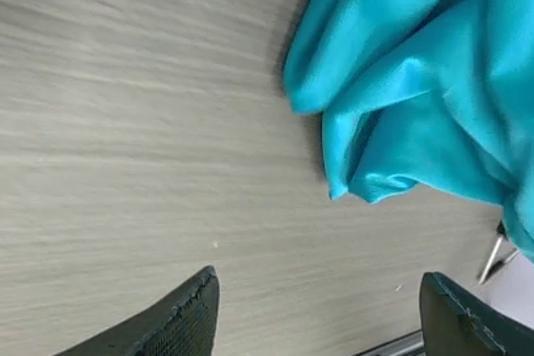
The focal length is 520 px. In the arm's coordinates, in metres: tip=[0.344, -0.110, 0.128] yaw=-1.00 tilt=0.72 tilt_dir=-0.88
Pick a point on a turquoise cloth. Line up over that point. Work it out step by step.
Turquoise cloth: pixel (478, 56)
Spot straight below the gripper: (136, 104)
Offset right in the image ~ 0.130 m
Offset up in the image ~ 0.004 m
Image right, in the arm's axes = (cos(yaw), sin(yaw)) = (cos(-1.00), sin(-1.00)) = (0.540, -0.841)
Image up, in the arm's axes = (-sin(yaw), cos(yaw)) = (0.841, 0.540)
Move = offset right * image right + offset up * image up = 0.130 * (0.540, -0.841) + 0.004 * (0.841, 0.540) = (0.074, -0.107) m
Goal = tip + move = (0.344, -0.110) + (0.074, -0.107) = (0.418, -0.217) m
Length of the move = sqrt(0.074**2 + (-0.107)**2) = 0.130 m
Lined up to begin with (within 0.02 m)? 0.130 >= 0.02, so no
